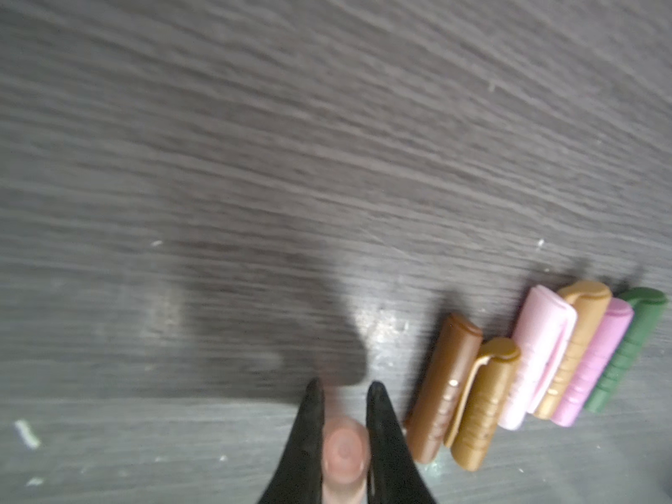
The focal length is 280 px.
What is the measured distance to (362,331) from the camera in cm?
9.3

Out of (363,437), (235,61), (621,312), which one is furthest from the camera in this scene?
(621,312)

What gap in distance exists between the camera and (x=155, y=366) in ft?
0.264

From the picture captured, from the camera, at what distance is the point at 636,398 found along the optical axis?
16.5cm

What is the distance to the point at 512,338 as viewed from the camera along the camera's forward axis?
10.9 cm

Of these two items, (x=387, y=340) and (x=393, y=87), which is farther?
(x=387, y=340)

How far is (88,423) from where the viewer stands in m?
0.082

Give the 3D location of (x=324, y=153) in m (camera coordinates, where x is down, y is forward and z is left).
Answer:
(-0.023, 0.069, 0.003)

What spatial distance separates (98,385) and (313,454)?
0.060 m

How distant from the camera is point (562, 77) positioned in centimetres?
7.5

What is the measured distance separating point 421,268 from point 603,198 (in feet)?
0.236

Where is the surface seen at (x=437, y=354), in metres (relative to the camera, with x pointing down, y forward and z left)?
(0.032, 0.096, -0.035)

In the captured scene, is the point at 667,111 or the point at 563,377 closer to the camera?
the point at 667,111

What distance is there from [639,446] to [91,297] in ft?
1.047

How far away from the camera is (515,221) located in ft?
0.299

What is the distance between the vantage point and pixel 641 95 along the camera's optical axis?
0.276ft

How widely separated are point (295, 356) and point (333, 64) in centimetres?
7.7

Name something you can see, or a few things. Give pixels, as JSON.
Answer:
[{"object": "translucent peach pen cap", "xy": [344, 450]}]
